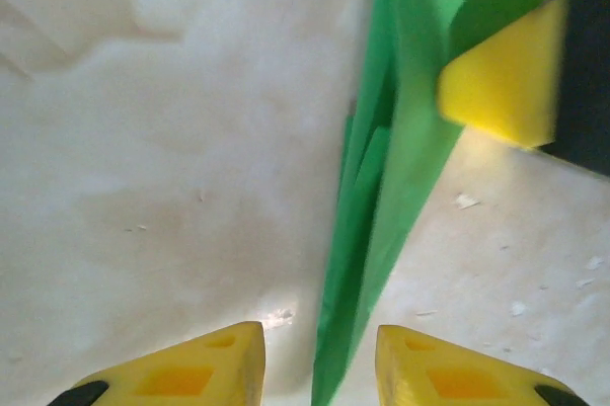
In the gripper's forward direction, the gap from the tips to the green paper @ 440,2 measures 6.4 cm.
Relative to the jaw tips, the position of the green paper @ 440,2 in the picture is higher.
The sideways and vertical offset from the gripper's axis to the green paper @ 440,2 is 3.6 cm to the right and 7.3 cm up.
